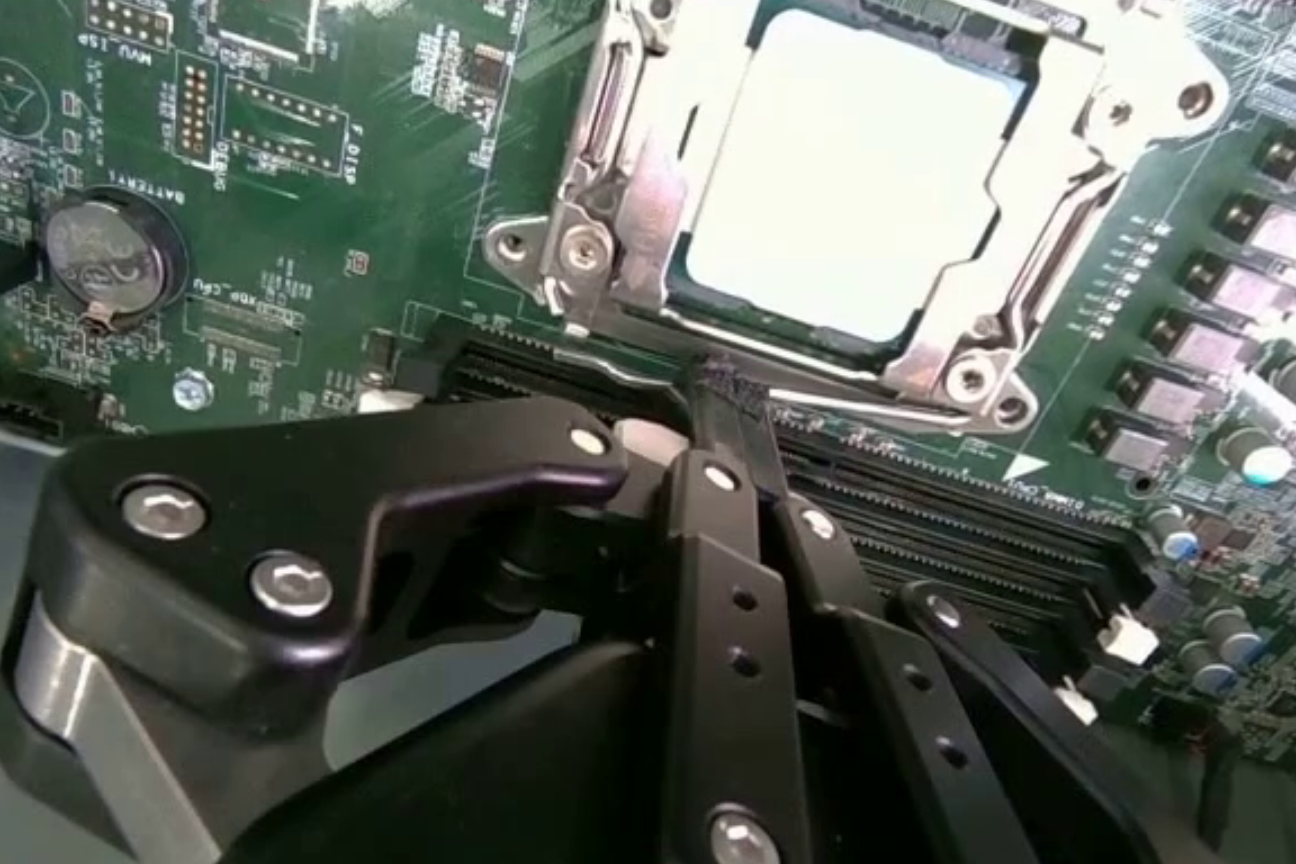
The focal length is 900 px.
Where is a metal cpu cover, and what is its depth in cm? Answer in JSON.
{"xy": [910, 199], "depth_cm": 13.7}
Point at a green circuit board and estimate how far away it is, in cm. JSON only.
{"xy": [331, 104], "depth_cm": 14.2}
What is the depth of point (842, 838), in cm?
8.0
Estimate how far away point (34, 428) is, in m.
0.165
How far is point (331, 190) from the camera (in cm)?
14.9
